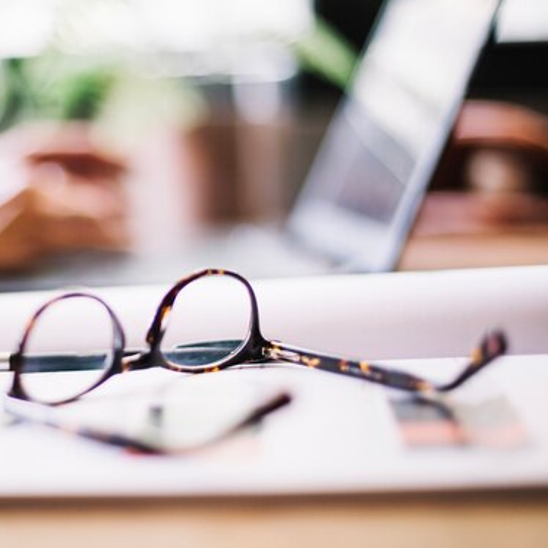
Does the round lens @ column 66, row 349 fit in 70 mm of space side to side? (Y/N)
Y

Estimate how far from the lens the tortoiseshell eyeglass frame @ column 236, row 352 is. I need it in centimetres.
~47.2 cm

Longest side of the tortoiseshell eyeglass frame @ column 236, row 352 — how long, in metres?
~0.189 m

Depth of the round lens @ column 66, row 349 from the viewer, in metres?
~0.497 m

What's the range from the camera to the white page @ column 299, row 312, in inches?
~19.5 in

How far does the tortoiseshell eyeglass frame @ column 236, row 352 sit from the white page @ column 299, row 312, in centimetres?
~4.1 cm

